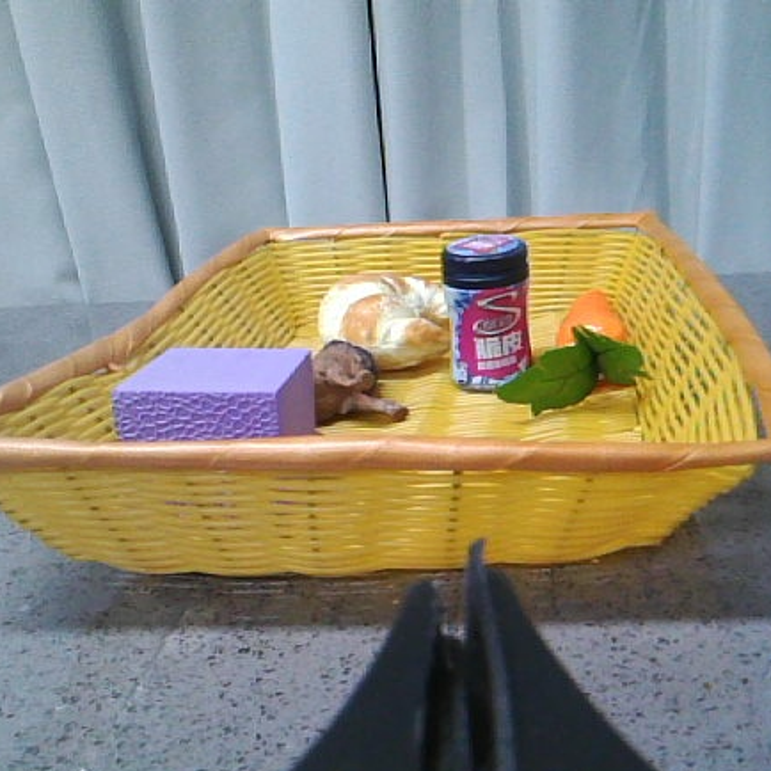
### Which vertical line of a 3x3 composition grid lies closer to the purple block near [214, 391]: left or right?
Left

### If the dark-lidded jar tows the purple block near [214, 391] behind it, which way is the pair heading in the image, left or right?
Right

